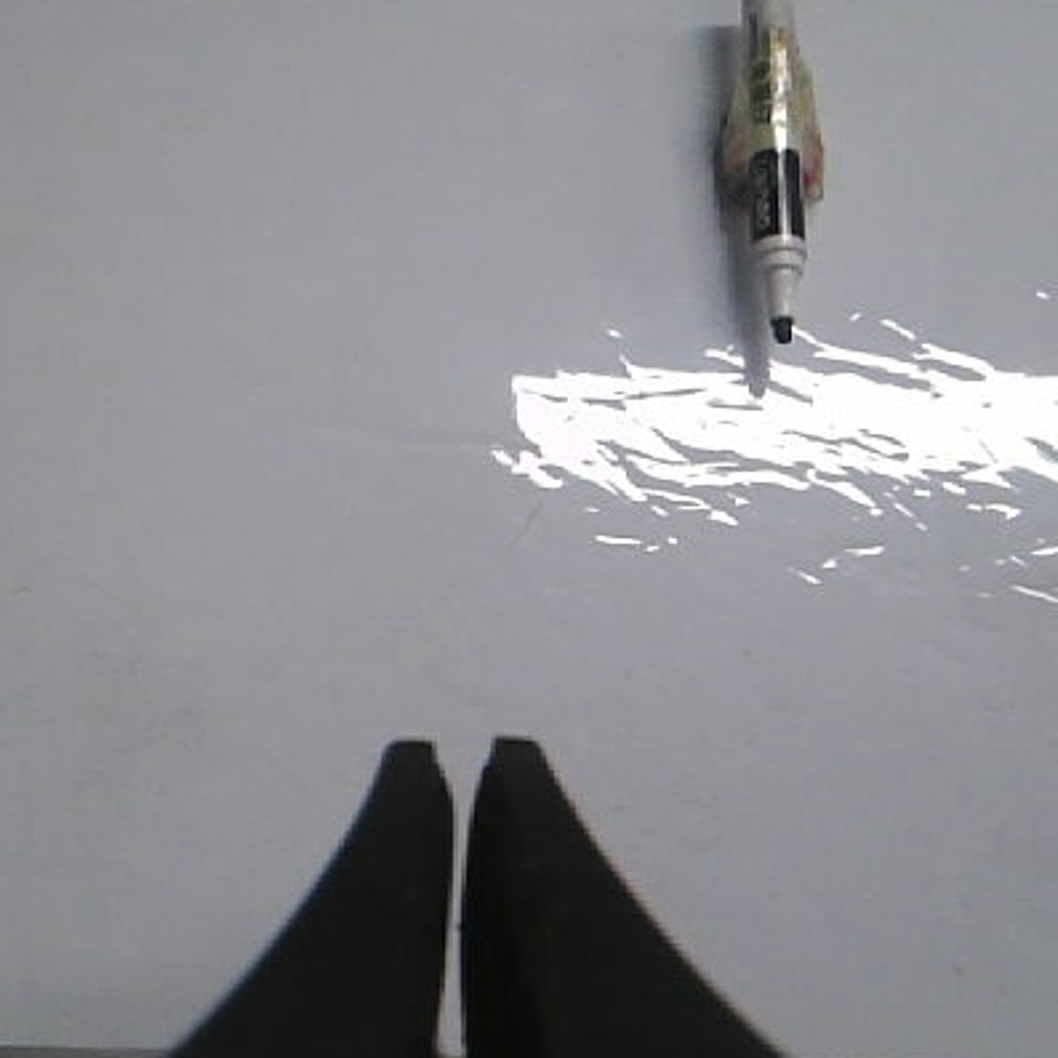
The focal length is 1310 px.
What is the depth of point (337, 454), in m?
0.34
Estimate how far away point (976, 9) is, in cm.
42.1
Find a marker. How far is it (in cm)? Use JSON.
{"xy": [771, 139], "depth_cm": 36.4}
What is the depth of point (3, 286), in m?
0.36
